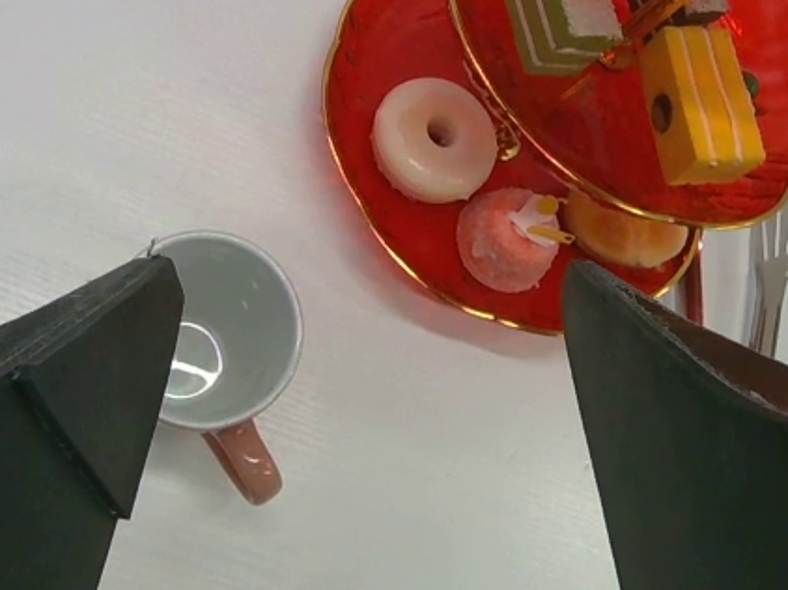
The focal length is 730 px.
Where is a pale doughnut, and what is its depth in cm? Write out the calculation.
Position in the image: (432, 129)
Opposite edges: (434, 79), (434, 202)
Span in the image = 202 − 79 = 123 px
Real span ≈ 6.7 cm
Depth = focal length × real span ÷ span in the image = 730 × 6.7 ÷ 123 = 39.8 cm
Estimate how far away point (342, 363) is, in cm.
35.5
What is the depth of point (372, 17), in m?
0.40
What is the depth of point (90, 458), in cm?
10.5
